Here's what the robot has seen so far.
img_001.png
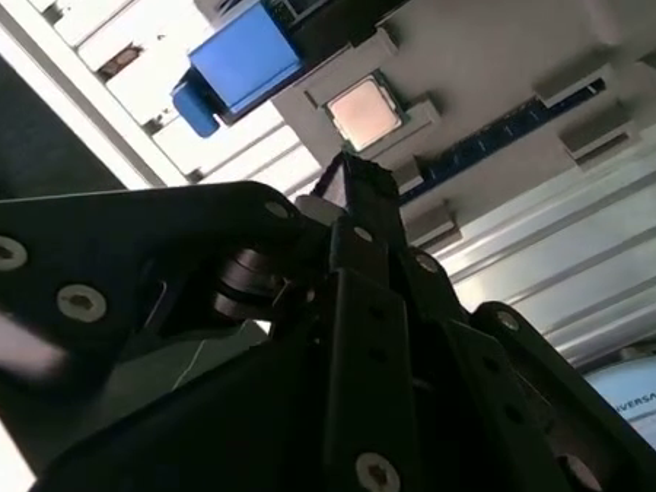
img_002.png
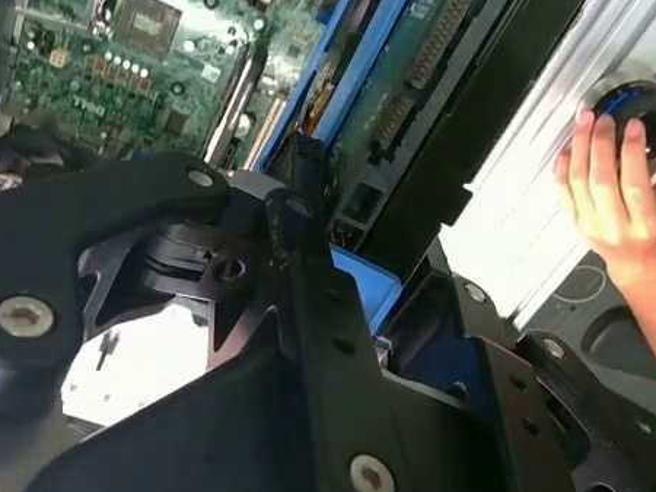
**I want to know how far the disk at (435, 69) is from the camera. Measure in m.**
0.116 m

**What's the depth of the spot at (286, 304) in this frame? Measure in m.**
0.088 m

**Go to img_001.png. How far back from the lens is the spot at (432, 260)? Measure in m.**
0.131 m

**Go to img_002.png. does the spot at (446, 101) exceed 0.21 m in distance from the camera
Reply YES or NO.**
NO

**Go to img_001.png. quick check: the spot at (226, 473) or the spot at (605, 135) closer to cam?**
the spot at (226, 473)

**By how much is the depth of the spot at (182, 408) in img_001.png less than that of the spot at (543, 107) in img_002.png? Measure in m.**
0.418 m

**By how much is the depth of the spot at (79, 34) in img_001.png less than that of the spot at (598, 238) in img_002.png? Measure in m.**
0.188 m

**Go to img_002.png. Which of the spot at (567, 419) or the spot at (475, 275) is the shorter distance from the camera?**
the spot at (567, 419)

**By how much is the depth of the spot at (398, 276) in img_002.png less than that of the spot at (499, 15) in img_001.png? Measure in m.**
0.168 m

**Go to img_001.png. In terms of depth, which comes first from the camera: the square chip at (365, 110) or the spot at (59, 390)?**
the spot at (59, 390)

